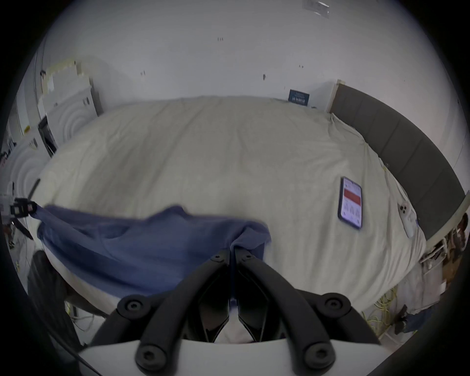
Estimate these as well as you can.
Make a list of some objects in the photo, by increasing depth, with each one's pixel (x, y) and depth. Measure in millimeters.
white smartphone: [350, 210], 273 mm
dark blue box: [300, 98], 904 mm

